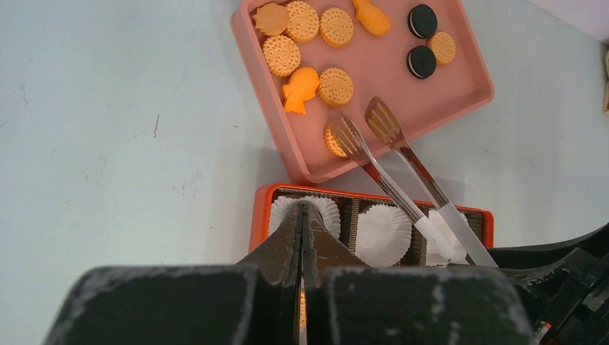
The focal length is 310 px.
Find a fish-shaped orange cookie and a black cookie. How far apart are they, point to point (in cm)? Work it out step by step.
Fish-shaped orange cookie: at (299, 89), depth ≈ 36.2 cm
Black cookie: at (421, 17), depth ≈ 44.2 cm
Difference in the image plane ≈ 21.6 cm
Depth difference = 44.2 - 36.2 = 8.0 cm
Total distance = √(difference in the image plane² + depth difference²) = √(21.6² + 8.0²) = 23.0 cm
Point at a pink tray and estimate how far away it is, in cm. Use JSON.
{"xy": [428, 102], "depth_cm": 45.2}
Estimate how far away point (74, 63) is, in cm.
30.3
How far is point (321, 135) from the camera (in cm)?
38.5
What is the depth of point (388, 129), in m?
0.373
